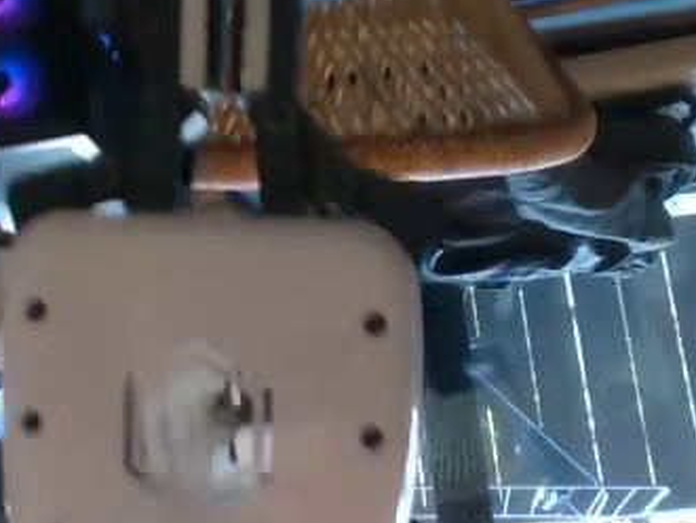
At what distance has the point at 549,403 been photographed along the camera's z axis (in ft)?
10.11

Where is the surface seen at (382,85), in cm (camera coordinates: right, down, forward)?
(3.7, -18.8, 137.6)

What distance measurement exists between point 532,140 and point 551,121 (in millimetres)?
36

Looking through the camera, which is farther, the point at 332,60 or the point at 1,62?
the point at 1,62

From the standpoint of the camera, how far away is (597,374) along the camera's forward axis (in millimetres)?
3098

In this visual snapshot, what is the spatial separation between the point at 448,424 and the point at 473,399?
0.10 metres

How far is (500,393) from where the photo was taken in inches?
119.23

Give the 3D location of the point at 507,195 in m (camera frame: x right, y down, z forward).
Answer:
(0.239, -0.100, 1.942)

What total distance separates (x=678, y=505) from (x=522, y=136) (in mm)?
1890

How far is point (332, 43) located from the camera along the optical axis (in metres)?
1.41

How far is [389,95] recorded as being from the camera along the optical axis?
1.37 meters

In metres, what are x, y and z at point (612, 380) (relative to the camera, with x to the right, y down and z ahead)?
(0.631, 0.285, 3.089)

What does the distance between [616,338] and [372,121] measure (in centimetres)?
190.1

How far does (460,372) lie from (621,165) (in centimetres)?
107.4

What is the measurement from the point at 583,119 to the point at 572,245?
63.1cm

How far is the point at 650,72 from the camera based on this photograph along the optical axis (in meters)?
1.90

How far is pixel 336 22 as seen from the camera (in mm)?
1422

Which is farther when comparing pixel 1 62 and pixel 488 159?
pixel 1 62

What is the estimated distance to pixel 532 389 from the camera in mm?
3068

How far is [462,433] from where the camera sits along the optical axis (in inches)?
111.62
